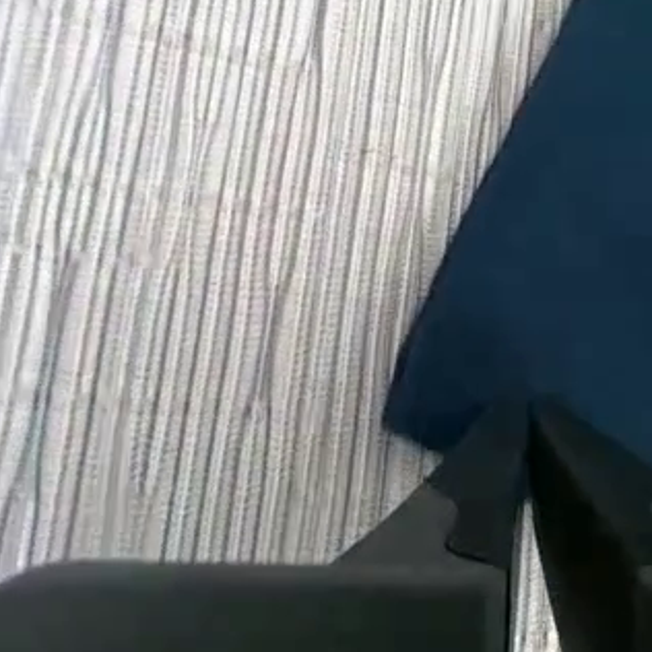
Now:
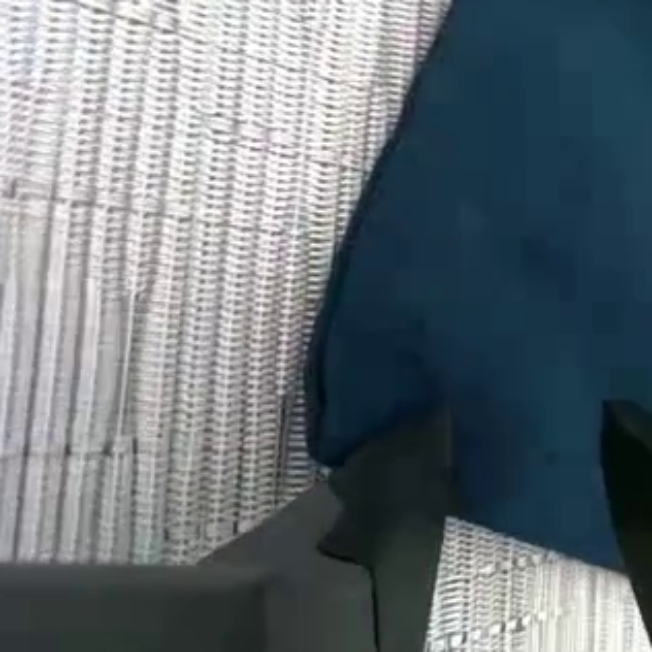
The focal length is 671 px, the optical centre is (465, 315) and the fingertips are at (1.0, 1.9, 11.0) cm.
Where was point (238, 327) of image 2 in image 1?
[358, 317]
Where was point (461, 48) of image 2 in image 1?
[563, 76]
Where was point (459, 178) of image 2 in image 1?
[563, 192]
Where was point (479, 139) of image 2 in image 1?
[584, 156]
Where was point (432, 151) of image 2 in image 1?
[531, 169]
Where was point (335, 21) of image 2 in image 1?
[452, 59]
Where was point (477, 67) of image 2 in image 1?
[579, 91]
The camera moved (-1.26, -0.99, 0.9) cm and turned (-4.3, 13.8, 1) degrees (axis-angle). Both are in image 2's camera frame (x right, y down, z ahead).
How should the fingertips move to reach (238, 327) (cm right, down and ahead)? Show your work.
Same point in image 1: (358, 317)
Lens distortion: small
Corrected for the turn = (358, 317) rotated by (4.3, -13.8, -1) degrees = (181, 268)
Shift in y = 268 − 327 = -59 px
Pixels from centre = 268 − 315 = -47 px
Depth = (focal length × move down − pixels from centre × move ahead) ÷ shift = (671 × (-0.99) − (-47) × 0.9) ÷ (-59) = (-664.29 − (-42.3)) ÷ (-59) = -621.99 ÷ (-59) = 10.5 cm
Right of the camera = (x − centre x) × depth ÷ focal length = (238 − 465) × 10.5 ÷ 671 = -3.6 cm
Down from the camera = (y − centre y) × depth ÷ focal length = (327 − 315) × 10.5 ÷ 671 = 0.2 cm
From the fingertips = (right, down, depth) − fingertips = (-3.6, 0.2, 10.5) − (1.0, 1.9, 11.0) = (-4.6, -1.7, -0.5) cm
Between the fingers? no
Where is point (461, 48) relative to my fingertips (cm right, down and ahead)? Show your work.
Same point in image 1: (563, 76)
Lens distortion: small
Corrected for the turn = (563, 76) rotated by (4.3, -13.8, -1) degrees = (396, 19)
Shift in x = 396 − 461 = -65 px
Pixels from centre = 396 − 465 = -69 px
Depth = (focal length × move right − pixels from centre × move ahead) ÷ shift = (671 × (-1.26) − (-69) × 0.9) ÷ (-65) = (-845.46 − (-62.1)) ÷ (-65) = -783.36 ÷ (-65) = 12.1 cm
Right of the camera = (x − centre x) × depth ÷ focal length = (461 − 465) × 12.1 ÷ 671 = -0.1 cm
Down from the camera = (y − centre y) × depth ÷ focal length = (48 − 315) × 12.1 ÷ 671 = -4.8 cm
From the fingertips = (right, down, depth) − fingertips = (-0.1, -4.8, 12.1) − (1.0, 1.9, 11.0) = (-1.1, -6.7, 1.1) cm
Between the fingers? no
